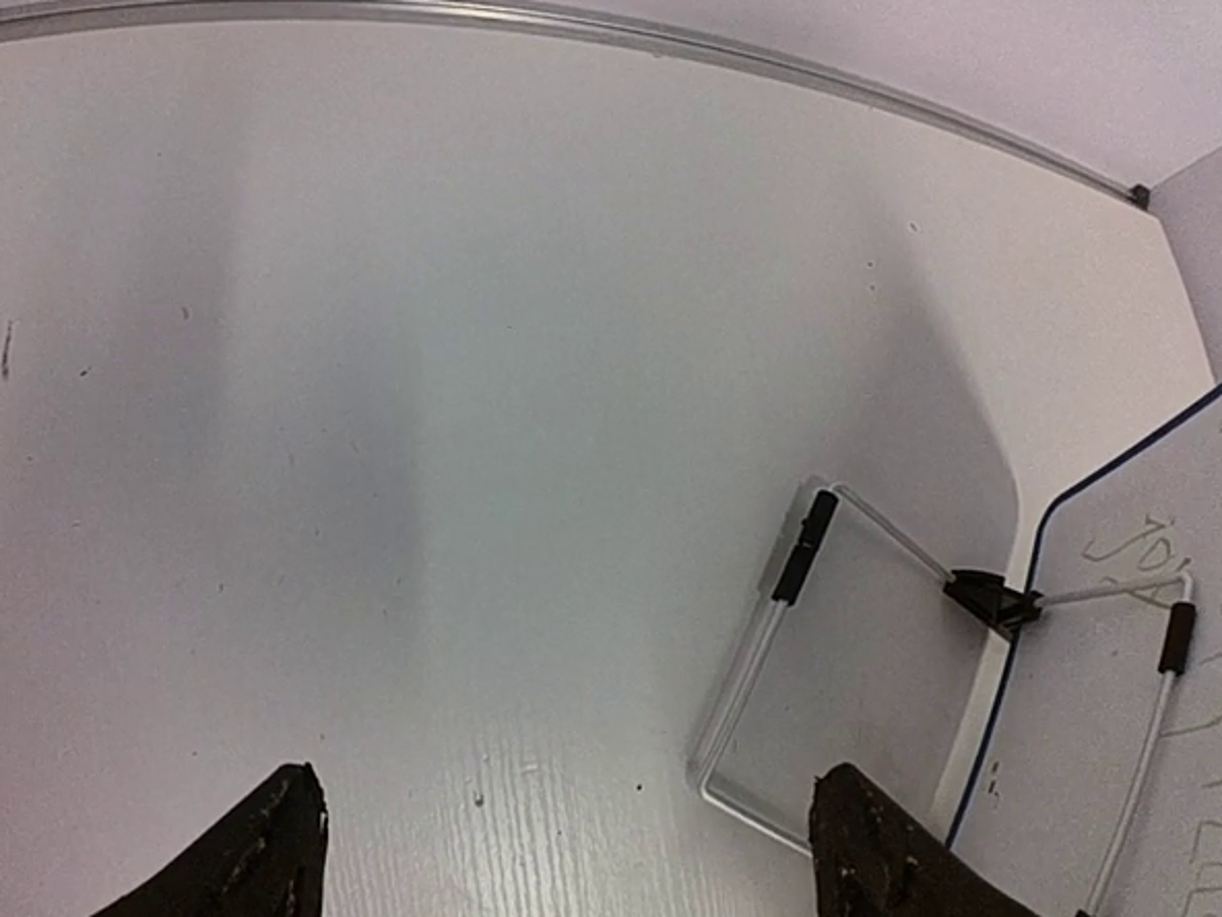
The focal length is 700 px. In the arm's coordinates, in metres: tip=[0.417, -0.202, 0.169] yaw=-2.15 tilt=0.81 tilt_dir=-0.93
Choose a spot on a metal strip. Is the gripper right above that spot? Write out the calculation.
Metal strip: pixel (554, 17)
Spot straight below the gripper: (425, 713)
Gap right in the picture ~ 0.044 m
Gap up in the picture ~ 0.375 m
Picture right, in the arm's axes = (cos(yaw), sin(yaw)) = (cos(-2.15), sin(-2.15)) = (-0.547, -0.837)
Picture up, in the arm's axes = (-sin(yaw), cos(yaw)) = (0.837, -0.547)
Move = gap right * picture right + gap up * picture up = 0.044 * (-0.547, -0.837) + 0.375 * (0.837, -0.547) = (0.290, -0.242) m
Goal = tip + move = (0.417, -0.202) + (0.290, -0.242) = (0.707, -0.444) m
Distance to move = sqrt(0.290**2 + (-0.242)**2) = 0.378 m
Lined up (within 0.02 m)? 0.378 >= 0.02, so no
